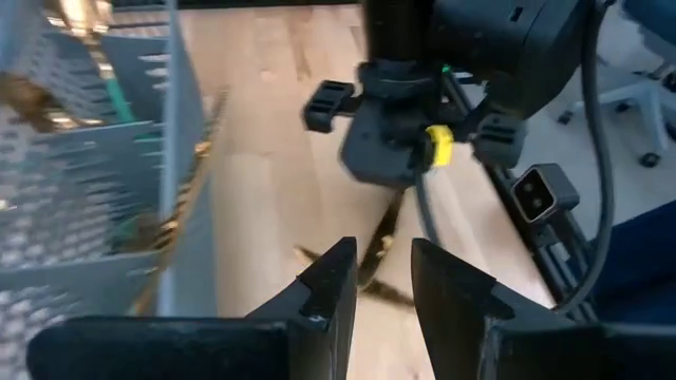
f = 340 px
[request] In terms of depth, which comes first from the camera: pixel (139, 248) or pixel (289, 118)?
[reply] Pixel (139, 248), by the look of it.
[request] How far off is pixel (290, 253) from whoever took this picture, in millimeters?
[reply] The depth is 311 millimetres.
[request] Pixel (576, 198) and pixel (290, 253): distance, in millimeters?
[reply] roughly 260 millimetres
[request] Please report the distance between the lens and pixel (43, 94). In millimeters, please.
[reply] That's 213 millimetres.
[request] Compare the depth of pixel (86, 255) and pixel (656, 300); which is closer to the camera?
[reply] That's pixel (86, 255).
